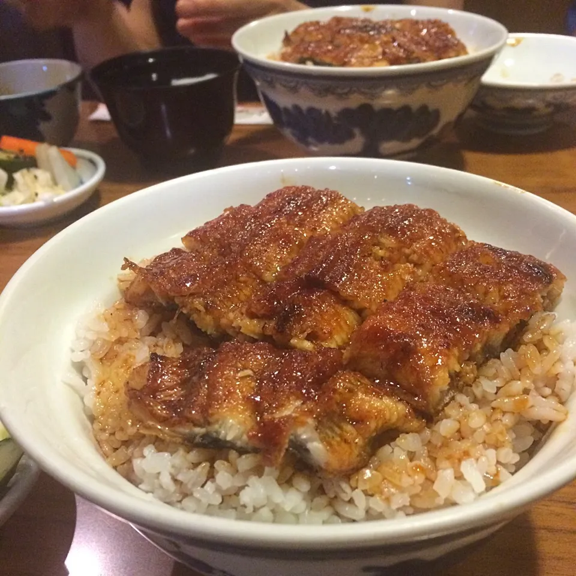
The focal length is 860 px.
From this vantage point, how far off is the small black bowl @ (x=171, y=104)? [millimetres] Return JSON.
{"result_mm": 555}
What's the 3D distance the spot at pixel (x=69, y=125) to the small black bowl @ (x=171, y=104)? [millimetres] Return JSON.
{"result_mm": 107}
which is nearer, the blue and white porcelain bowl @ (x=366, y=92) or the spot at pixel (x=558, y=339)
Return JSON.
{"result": "spot at pixel (x=558, y=339)"}
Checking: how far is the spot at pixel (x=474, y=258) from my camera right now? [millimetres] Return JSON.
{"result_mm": 373}
